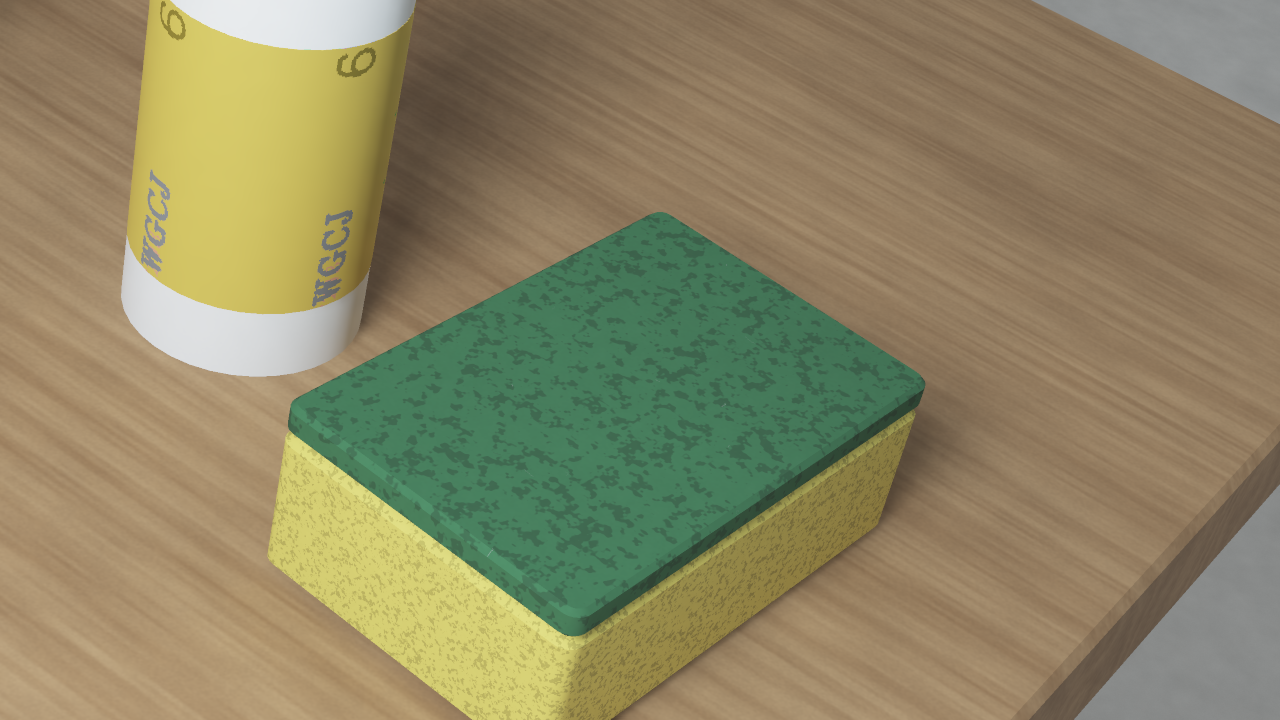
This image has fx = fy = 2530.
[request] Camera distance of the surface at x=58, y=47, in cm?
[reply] 55.6 centimeters.
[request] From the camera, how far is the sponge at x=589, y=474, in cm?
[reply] 41.9 centimeters.
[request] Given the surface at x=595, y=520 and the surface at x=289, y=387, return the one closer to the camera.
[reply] The surface at x=595, y=520.
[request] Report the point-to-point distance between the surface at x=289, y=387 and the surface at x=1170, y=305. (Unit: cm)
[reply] 20.5 centimeters.
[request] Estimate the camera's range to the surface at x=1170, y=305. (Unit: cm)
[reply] 56.5 centimeters.
